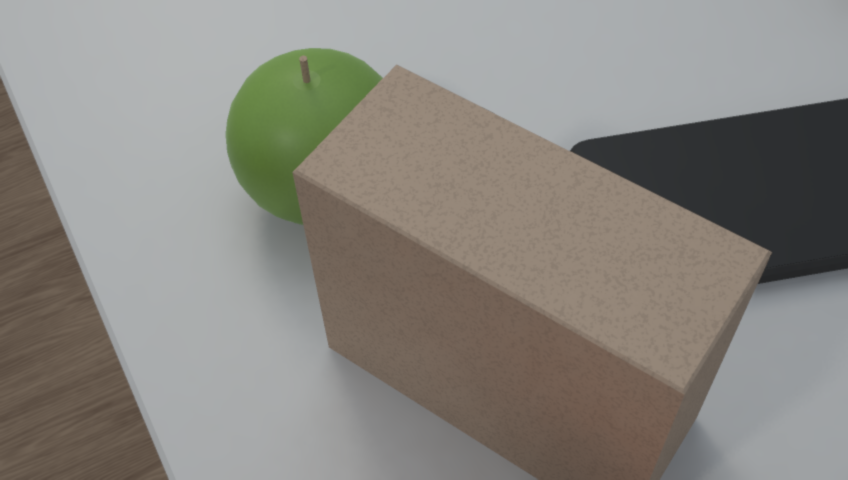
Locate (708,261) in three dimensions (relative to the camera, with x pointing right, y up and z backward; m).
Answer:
(0.069, -0.005, -0.252)

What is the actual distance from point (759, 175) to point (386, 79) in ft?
0.53

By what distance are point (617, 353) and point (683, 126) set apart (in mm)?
175

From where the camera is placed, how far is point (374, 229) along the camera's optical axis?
26.7cm

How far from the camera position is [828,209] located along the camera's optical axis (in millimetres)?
368

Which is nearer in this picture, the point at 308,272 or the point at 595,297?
the point at 595,297

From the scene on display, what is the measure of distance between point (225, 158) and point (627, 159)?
15.1cm

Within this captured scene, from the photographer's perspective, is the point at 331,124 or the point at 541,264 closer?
the point at 541,264

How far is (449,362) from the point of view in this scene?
0.30 meters

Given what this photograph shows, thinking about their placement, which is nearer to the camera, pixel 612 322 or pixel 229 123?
pixel 612 322

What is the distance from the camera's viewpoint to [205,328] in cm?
35.6

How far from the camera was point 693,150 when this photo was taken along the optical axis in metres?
0.38

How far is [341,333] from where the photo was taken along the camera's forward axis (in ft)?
1.09

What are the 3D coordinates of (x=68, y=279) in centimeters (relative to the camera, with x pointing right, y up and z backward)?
(-50.8, -5.6, -149.3)

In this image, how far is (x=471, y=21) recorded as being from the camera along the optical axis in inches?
17.18

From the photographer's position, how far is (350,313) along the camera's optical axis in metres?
0.32

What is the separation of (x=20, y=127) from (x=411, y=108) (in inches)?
59.90
